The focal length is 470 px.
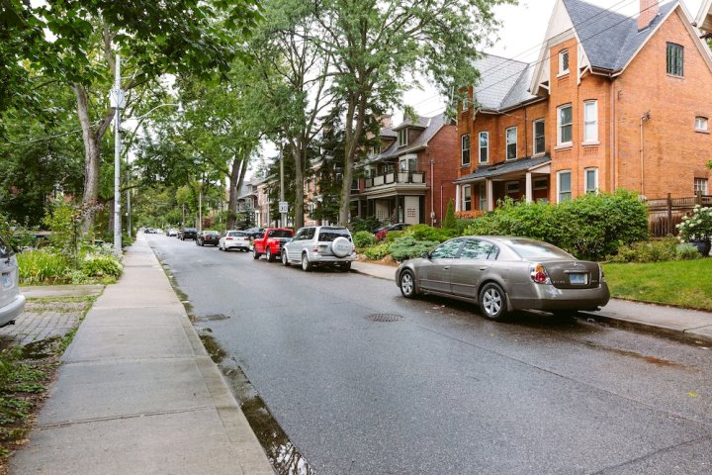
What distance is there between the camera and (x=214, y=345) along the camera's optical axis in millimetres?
6809

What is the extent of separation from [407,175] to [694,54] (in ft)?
62.9

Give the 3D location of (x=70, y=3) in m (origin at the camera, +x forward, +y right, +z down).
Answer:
(6.57, -4.02, -3.29)

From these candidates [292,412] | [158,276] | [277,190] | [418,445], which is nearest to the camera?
[418,445]

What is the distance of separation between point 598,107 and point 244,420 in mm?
23154

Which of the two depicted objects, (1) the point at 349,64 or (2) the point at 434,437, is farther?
(1) the point at 349,64

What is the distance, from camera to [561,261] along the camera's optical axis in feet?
25.6

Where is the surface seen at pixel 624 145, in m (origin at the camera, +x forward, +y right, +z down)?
(21.78, 12.54, -4.27)

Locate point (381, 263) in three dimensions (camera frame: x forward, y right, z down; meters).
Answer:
(20.14, 1.09, 1.13)

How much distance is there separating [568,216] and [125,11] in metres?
12.8

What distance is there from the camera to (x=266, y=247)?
23500 mm

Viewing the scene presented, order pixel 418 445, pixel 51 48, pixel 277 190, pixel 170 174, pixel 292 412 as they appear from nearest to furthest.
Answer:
pixel 418 445 < pixel 292 412 < pixel 51 48 < pixel 170 174 < pixel 277 190

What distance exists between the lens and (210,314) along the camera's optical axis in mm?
9336

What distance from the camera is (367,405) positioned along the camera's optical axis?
4.36 metres

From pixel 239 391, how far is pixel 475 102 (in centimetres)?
2303

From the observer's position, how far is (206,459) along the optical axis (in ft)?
10.3

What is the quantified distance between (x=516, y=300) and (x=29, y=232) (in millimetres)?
13685

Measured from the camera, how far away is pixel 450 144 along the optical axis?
3828 cm

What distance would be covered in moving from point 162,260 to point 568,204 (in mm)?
19210

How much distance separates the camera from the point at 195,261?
923 inches

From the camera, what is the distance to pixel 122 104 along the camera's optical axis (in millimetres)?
19297

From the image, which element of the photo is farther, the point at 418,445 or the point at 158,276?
the point at 158,276

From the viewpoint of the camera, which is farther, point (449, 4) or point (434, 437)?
point (449, 4)
